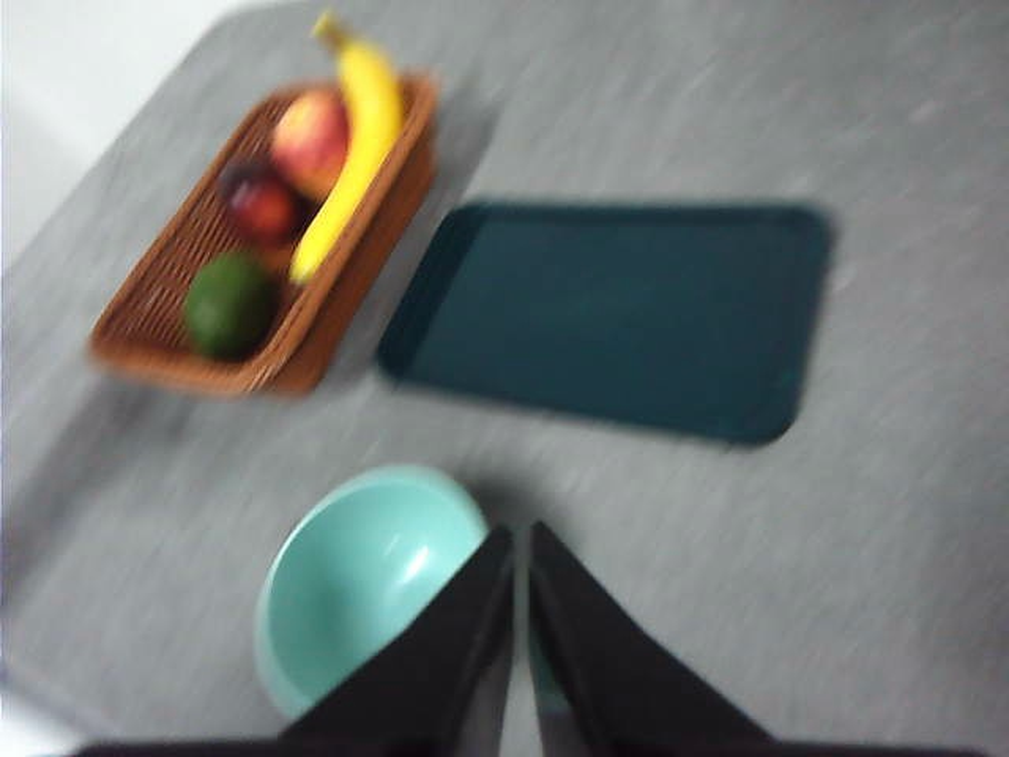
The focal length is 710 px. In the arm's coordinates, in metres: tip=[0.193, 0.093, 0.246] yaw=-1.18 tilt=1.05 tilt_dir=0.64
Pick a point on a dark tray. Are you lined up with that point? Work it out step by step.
Dark tray: at (615, 316)
Spot straight below the gripper: (738, 750)
Offset right in the image ~ -0.028 m
Offset up in the image ~ 0.232 m
Image right, in the arm's axes = (cos(yaw), sin(yaw)) = (cos(-1.18), sin(-1.18)) = (0.381, -0.925)
Image up, in the arm's axes = (-sin(yaw), cos(yaw)) = (0.925, 0.381)
Move = offset right * image right + offset up * image up = -0.028 * (0.381, -0.925) + 0.232 * (0.925, 0.381) = (0.204, 0.114) m
Goal = tip + move = (0.193, 0.093) + (0.204, 0.114) = (0.397, 0.207) m
Length of the move = sqrt(0.204**2 + 0.114**2) = 0.234 m
Lined up (within 0.02 m)? 0.234 >= 0.02, so no
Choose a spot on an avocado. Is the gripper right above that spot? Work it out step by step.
Avocado: at (230, 305)
Spot straight below the gripper: (738, 750)
Offset right in the image ~ -0.282 m
Offset up in the image ~ 0.281 m
Image right, in the arm's axes = (cos(yaw), sin(yaw)) = (cos(-1.18), sin(-1.18)) = (0.381, -0.925)
Image up, in the arm's axes = (-sin(yaw), cos(yaw)) = (0.925, 0.381)
Move = offset right * image right + offset up * image up = -0.282 * (0.381, -0.925) + 0.281 * (0.925, 0.381) = (0.152, 0.368) m
Goal = tip + move = (0.193, 0.093) + (0.152, 0.368) = (0.345, 0.461) m
Length of the move = sqrt(0.152**2 + 0.368**2) = 0.398 m
Lined up (within 0.02 m)? 0.398 >= 0.02, so no
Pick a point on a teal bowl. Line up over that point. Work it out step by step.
Teal bowl: at (366, 579)
Spot straight below the gripper: (738, 750)
Offset right in the image ~ -0.176 m
Offset up in the image ~ 0.089 m
Image right, in the arm's axes = (cos(yaw), sin(yaw)) = (cos(-1.18), sin(-1.18)) = (0.381, -0.925)
Image up, in the arm's axes = (-sin(yaw), cos(yaw)) = (0.925, 0.381)
Move = offset right * image right + offset up * image up = -0.176 * (0.381, -0.925) + 0.089 * (0.925, 0.381) = (0.015, 0.197) m
Goal = tip + move = (0.193, 0.093) + (0.015, 0.197) = (0.208, 0.290) m
Length of the move = sqrt(0.015**2 + 0.197**2) = 0.198 m
Already lined up (within 0.02 m)? 0.198 >= 0.02, so no
